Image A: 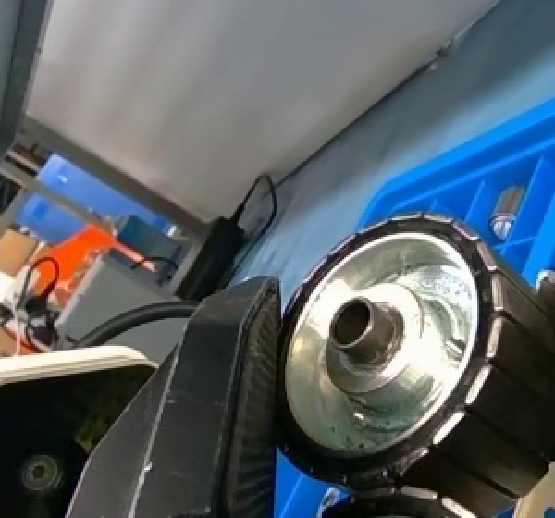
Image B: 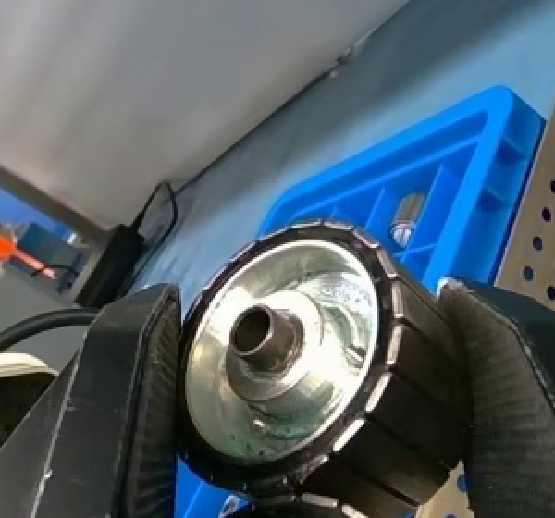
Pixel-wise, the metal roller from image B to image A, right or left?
right
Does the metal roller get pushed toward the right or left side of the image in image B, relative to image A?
left
